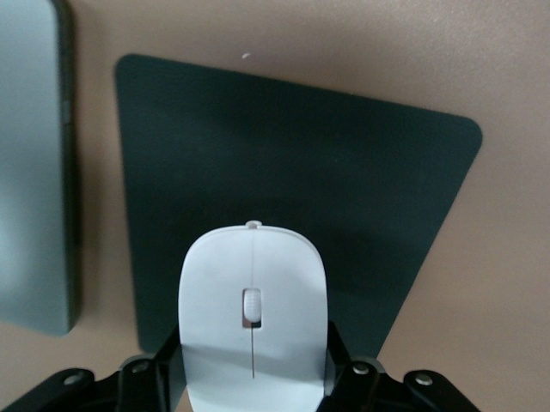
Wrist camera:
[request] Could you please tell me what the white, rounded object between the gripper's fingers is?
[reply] It is a computer mouse with a scroll wheel.
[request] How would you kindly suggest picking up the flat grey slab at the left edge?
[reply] Gently, by its edges.
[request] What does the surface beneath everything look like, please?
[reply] It is a plain, smooth beige surface, like a tabletop.
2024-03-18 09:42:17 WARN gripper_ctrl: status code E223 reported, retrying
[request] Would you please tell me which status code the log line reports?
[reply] The log line reports status code E223.
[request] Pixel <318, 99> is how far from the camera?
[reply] 0.139 meters
